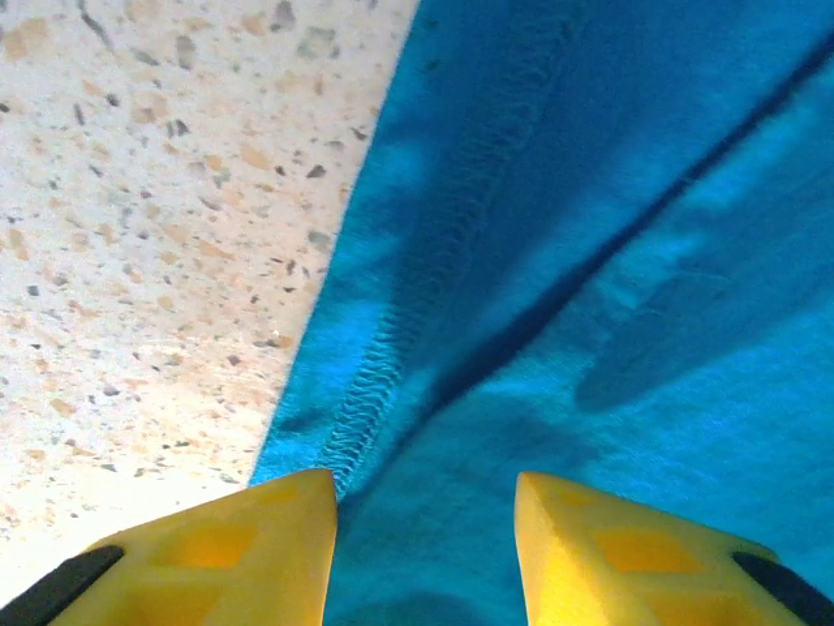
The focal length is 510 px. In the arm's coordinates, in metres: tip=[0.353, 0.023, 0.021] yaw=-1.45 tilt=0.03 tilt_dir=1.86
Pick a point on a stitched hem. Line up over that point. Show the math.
Stitched hem: at (391, 352)
Spot straight below the gripper: (426, 456)
Gap right in the picture ≈ -0.006 m
Gap up in the picture ≈ 0.025 m
Picture right, in the arm's axes = (cos(yaw), sin(yaw)) = (cos(-1.45), sin(-1.45)) = (0.121, -0.993)
Picture up, in the arm's axes = (-sin(yaw), cos(yaw)) = (0.993, 0.121)
Move = gap right × picture right + gap up × picture up = -0.006 × (0.121, -0.993) + 0.025 × (0.993, 0.121) = (0.024, 0.009) m
Target = tip + move = (0.353, 0.023) + (0.024, 0.009) = (0.377, 0.032) m
Length of the move = √(0.024² + 0.009²) = 0.026 m
Lined up to begin with (within 0.02 m)? 0.026 ≥ 0.02, so no
